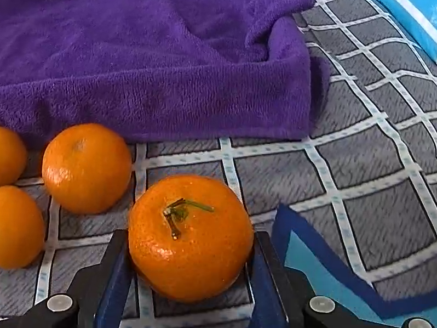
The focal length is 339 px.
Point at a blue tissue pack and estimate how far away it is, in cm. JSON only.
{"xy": [431, 0], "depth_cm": 18.9}
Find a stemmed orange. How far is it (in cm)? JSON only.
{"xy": [190, 237], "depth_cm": 9.2}
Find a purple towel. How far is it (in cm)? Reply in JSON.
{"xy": [97, 55], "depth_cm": 21.8}
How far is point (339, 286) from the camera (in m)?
0.114
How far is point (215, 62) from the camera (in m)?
0.201
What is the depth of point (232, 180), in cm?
15.3
